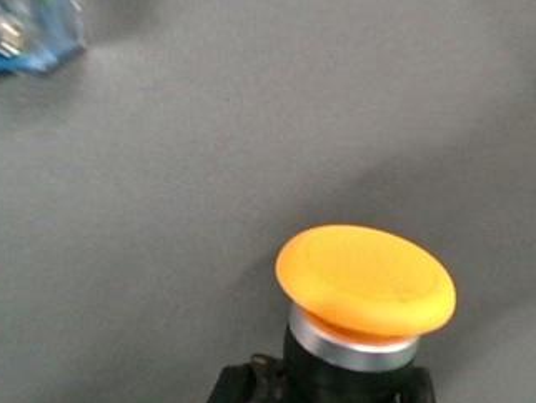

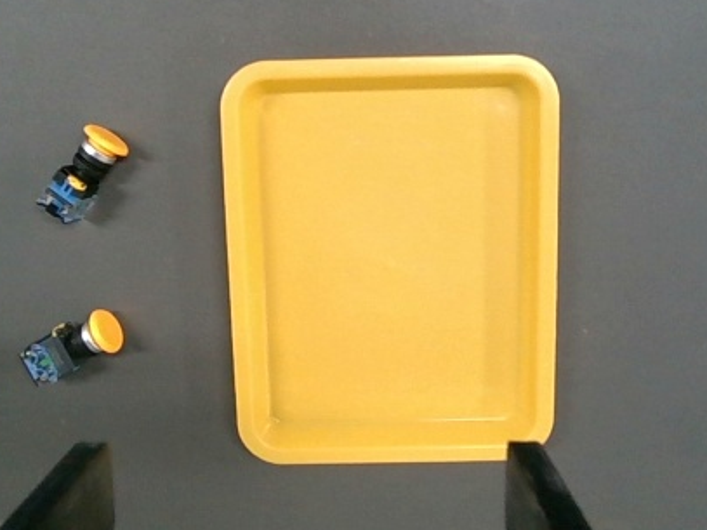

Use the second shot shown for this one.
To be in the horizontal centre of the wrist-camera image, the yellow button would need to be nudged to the right.
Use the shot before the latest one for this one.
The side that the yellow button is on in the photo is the right.
